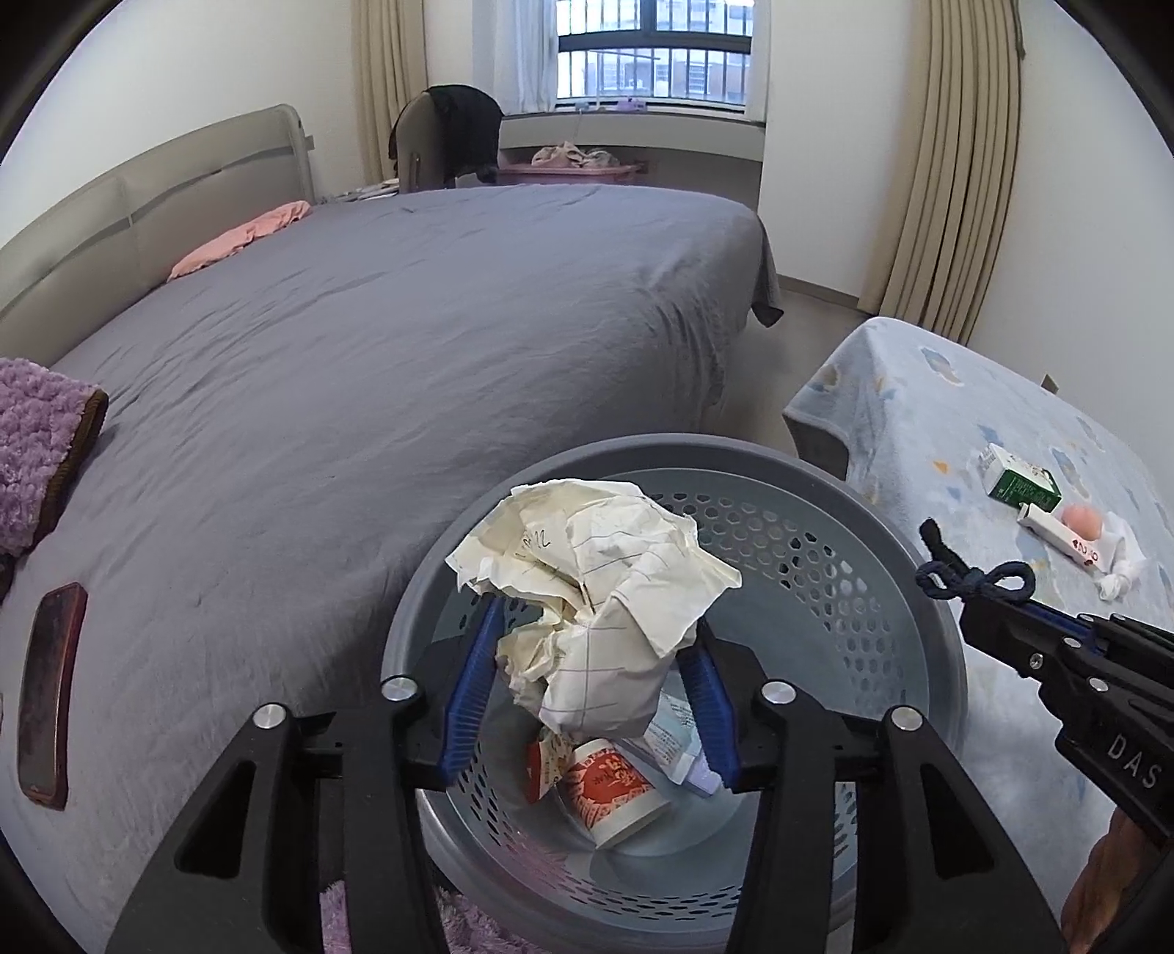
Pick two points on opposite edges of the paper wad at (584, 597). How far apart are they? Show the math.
Real size: about 6.1 cm
Edges: (508, 687), (662, 507)
Size in the image = sqrt((662 - 508)^2 + (687 - 507)^2) = 237 px
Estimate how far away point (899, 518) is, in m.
0.257
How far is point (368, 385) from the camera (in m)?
0.291
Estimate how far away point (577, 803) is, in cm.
29.2
